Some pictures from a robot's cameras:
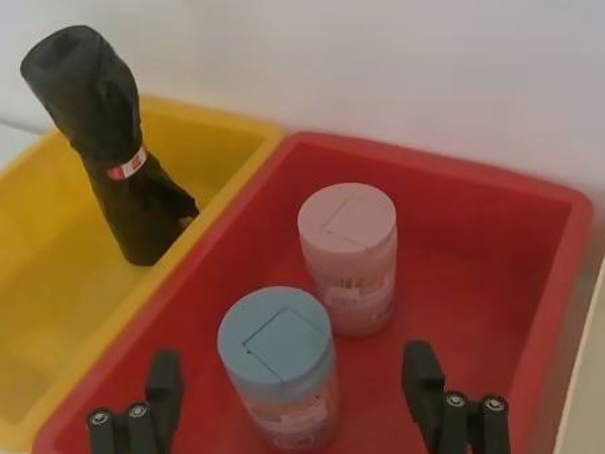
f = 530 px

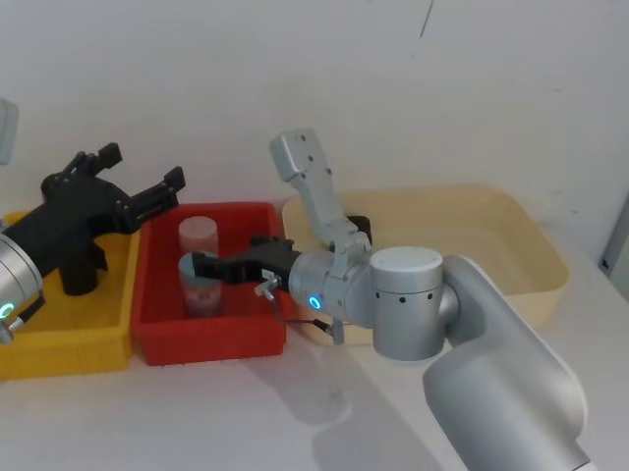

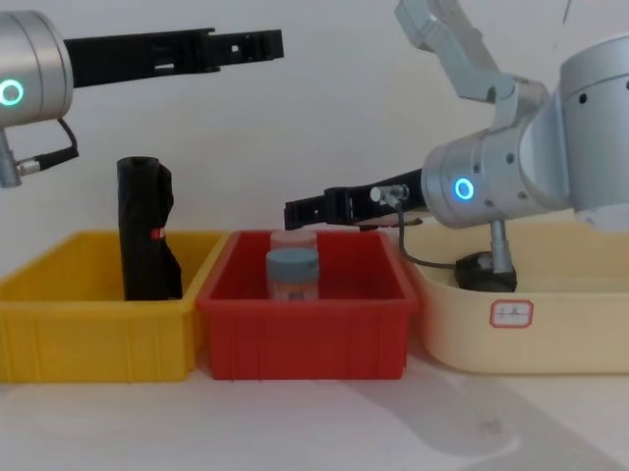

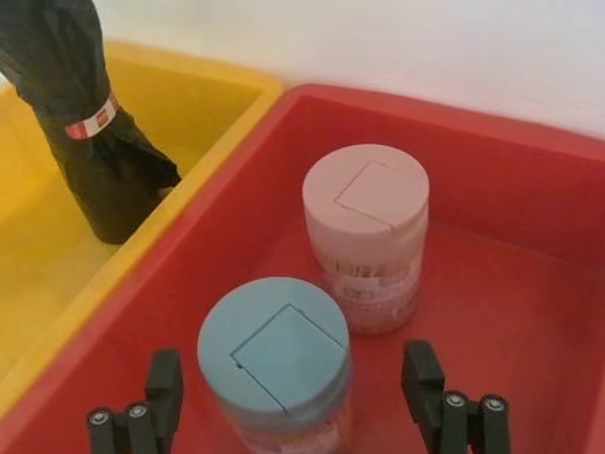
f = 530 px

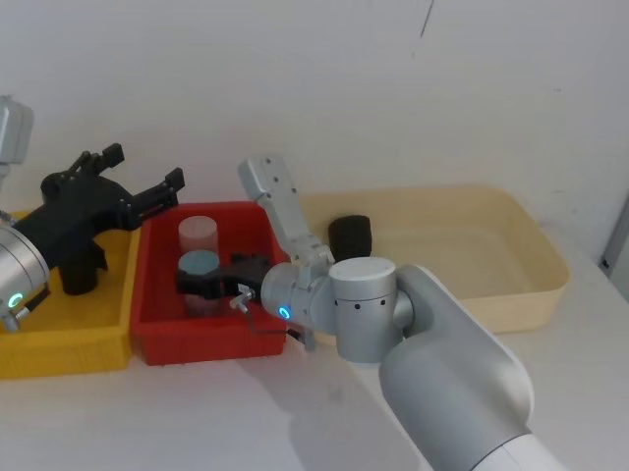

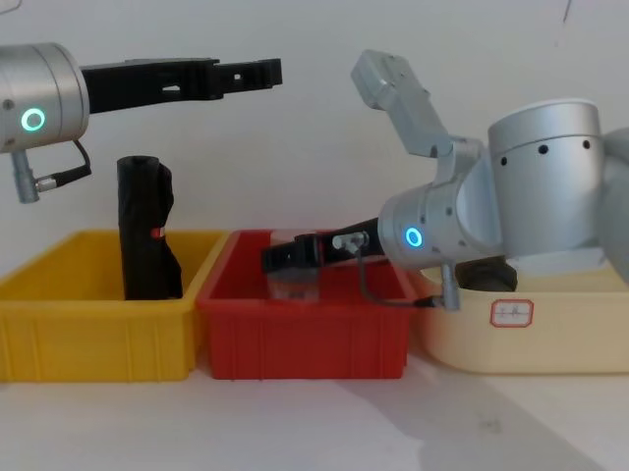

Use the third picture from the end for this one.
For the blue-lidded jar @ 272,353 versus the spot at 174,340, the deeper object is the spot at 174,340.
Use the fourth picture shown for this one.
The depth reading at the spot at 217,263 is 0.250 m.
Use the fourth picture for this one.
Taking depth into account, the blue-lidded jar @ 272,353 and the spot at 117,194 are 0.159 m apart.
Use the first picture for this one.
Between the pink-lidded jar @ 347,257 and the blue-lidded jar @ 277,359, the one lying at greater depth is the pink-lidded jar.
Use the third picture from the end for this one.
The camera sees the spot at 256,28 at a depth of 0.293 m.
